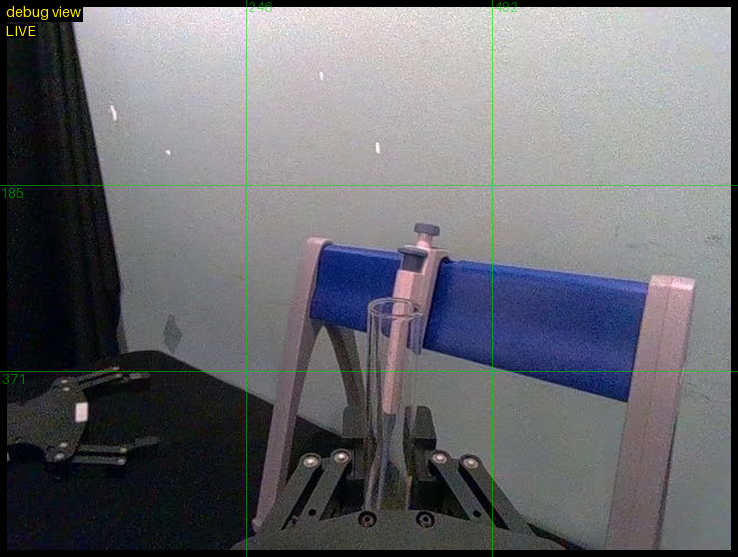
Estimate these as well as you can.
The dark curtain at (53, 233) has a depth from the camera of 0.891 meters.
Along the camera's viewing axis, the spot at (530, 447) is 0.423 meters out.
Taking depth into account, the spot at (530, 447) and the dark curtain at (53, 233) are 0.950 meters apart.
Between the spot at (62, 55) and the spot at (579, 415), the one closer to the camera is the spot at (579, 415).
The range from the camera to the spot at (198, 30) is 0.633 meters.
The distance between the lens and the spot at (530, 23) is 0.363 meters.
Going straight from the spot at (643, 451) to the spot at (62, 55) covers 1.092 meters.
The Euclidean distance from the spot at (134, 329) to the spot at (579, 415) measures 0.872 meters.
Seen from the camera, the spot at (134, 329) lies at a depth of 0.937 meters.
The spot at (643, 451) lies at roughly 0.235 meters from the camera.
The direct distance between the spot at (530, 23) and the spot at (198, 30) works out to 0.485 meters.
